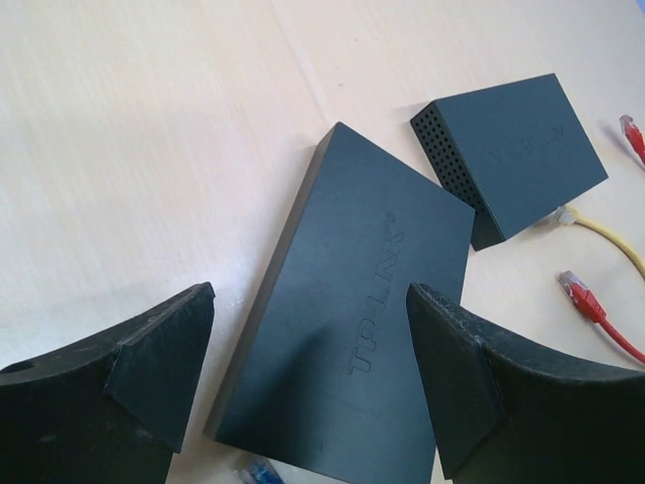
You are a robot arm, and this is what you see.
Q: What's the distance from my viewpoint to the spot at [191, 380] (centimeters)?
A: That's 12.5 cm.
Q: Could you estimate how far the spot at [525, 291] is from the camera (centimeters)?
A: That's 27.4 cm.
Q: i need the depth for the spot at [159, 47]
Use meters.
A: It's 0.199 m away.
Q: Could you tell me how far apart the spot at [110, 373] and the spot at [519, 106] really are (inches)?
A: Around 12.4 in.
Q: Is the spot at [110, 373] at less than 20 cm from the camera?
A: Yes.
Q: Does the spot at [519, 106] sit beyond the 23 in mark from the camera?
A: No.
